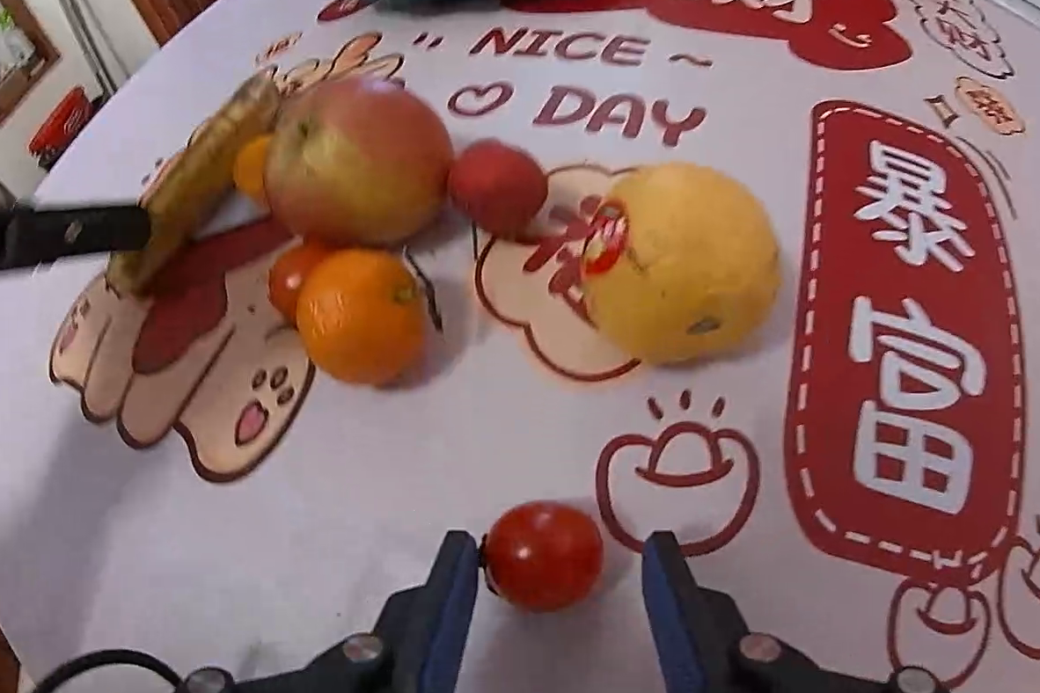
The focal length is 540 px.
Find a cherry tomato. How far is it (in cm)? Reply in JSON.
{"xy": [545, 557], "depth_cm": 11.8}
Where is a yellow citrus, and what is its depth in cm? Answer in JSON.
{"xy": [684, 263], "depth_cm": 11.8}
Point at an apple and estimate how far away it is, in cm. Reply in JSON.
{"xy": [356, 158], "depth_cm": 14.1}
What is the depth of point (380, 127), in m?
0.144
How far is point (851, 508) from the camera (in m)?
0.135
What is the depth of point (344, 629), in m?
0.138
